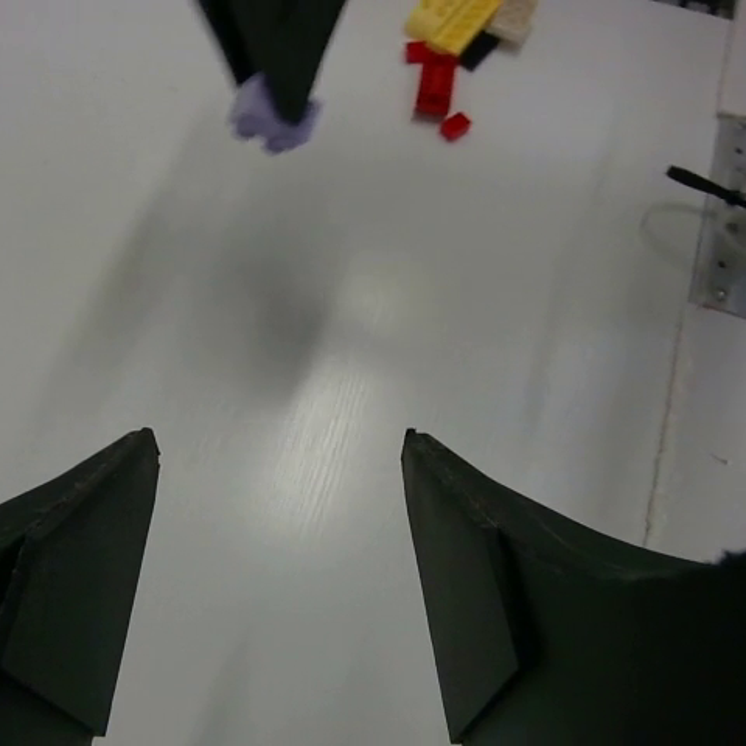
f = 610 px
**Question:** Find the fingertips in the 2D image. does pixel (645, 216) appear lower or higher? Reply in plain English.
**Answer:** Pixel (645, 216) is higher in the 2D image.

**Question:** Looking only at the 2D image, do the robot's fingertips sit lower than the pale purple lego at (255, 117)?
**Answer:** Yes.

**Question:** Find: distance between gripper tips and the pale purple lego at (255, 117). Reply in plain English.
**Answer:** The distance separating the pale purple lego at (255, 117) from the fingertips is 7.1 inches.

